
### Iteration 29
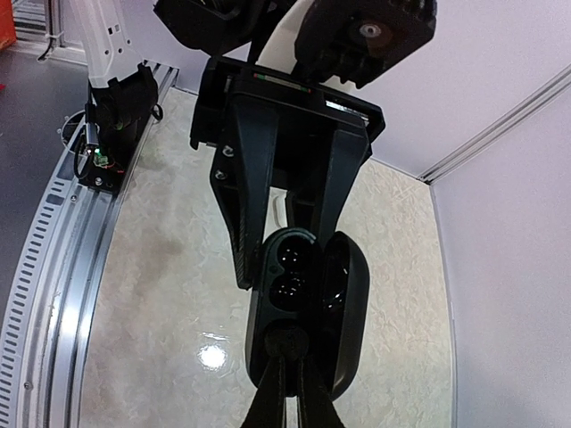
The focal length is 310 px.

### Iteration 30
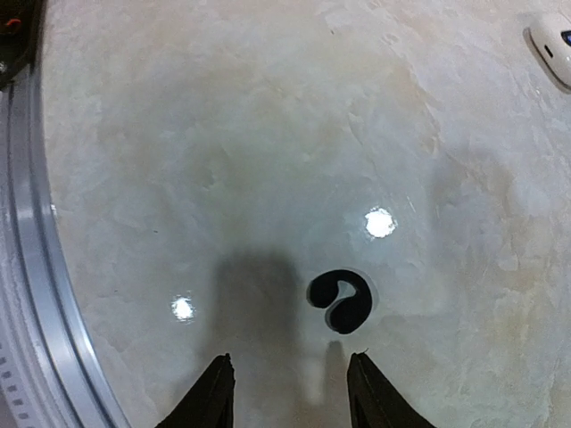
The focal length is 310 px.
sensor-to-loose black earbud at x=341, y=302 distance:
0.124 meters
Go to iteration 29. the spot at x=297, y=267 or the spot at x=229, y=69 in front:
The spot at x=297, y=267
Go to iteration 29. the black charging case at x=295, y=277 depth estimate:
0.113 meters
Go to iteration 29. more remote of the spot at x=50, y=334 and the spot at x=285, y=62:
The spot at x=50, y=334
